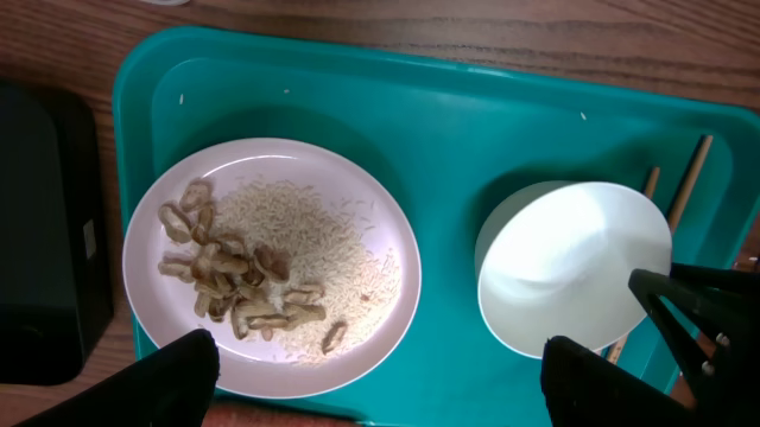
sideways move needed to align with the white plate at <239, 161> in millimeters?
left: 86
Distance the end effector must still advance to draw even with the white plate at <239, 161> in millimeters? Just the number.
153
